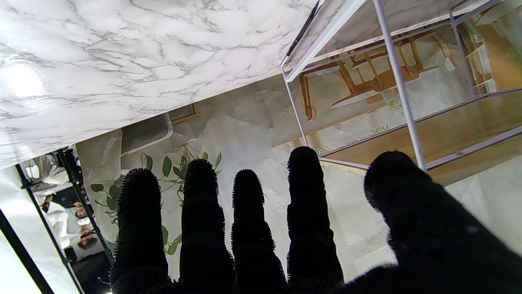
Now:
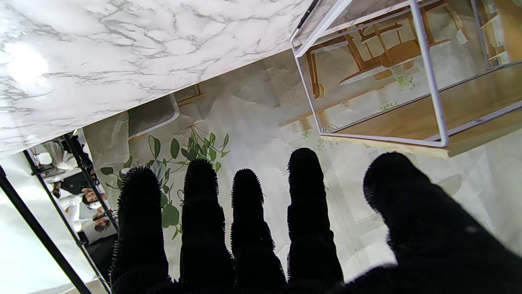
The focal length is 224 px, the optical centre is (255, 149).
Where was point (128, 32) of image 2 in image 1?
[114, 59]
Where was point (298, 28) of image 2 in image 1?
[288, 55]
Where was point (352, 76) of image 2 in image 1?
[344, 100]
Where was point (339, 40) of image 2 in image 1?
[331, 65]
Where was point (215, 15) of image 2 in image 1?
[202, 44]
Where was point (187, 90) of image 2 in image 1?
[182, 110]
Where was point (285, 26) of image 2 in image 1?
[274, 53]
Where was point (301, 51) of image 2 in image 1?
[291, 76]
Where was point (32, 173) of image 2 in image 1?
[22, 186]
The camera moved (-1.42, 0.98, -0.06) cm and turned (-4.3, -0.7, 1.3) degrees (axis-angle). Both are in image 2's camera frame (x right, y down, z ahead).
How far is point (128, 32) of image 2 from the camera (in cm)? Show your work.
Same point in image 1: (114, 59)
Lens distortion: small
Without the rotation = (114, 59) rotated by (4.3, 0.7, -1.3) degrees = (111, 43)
Shift in x = 111 - 128 = -17 px
Pixels from centre = 111 - 255 = -144 px
Depth = (focal length * move right - pixels from centre * move ahead) / shift = (224 * (-1.42) - (-144) * (-0.06)) / (-17) = (-318.08 - 8.64) / (-17) = -326.72 / (-17) = 19.2 cm
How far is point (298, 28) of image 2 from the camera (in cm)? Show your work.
Same point in image 1: (288, 55)
Lens distortion: small
Without the rotation = (288, 55) rotated by (4.3, 0.7, -1.3) degrees = (290, 34)
Shift in x = 290 - 298 = -8 px, too small to triangulate
Depth ~ 33.5 cm
